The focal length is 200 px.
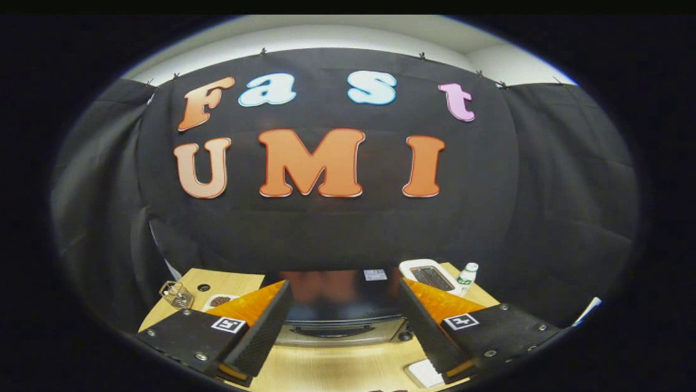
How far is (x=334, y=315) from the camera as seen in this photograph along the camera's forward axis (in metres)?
0.349

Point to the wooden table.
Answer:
(327, 370)

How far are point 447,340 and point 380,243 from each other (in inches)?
27.86

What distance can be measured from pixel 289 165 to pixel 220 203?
1.073ft

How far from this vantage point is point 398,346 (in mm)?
377

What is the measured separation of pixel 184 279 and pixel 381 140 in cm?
100.8

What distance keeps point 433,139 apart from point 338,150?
1.155 ft

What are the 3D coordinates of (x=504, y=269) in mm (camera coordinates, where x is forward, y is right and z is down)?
(781, 856, 426)

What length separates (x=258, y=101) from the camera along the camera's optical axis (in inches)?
23.83

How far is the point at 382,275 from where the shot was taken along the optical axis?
508 mm

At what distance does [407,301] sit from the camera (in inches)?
4.75

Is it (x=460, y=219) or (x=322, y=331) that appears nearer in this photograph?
(x=322, y=331)

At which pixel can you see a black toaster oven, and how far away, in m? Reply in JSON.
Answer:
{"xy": [339, 298], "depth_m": 0.405}

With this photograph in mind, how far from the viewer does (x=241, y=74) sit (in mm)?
573

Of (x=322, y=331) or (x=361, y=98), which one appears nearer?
(x=322, y=331)

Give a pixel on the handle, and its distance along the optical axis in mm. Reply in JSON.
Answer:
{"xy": [339, 331], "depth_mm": 316}

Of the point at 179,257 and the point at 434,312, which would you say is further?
the point at 179,257

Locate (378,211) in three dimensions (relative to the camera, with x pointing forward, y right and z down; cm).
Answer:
(72.2, 10.8, 6.4)

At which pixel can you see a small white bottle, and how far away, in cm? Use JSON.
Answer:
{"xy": [467, 277], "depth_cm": 49.6}

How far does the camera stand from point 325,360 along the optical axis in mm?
328

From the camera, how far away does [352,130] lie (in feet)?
2.139
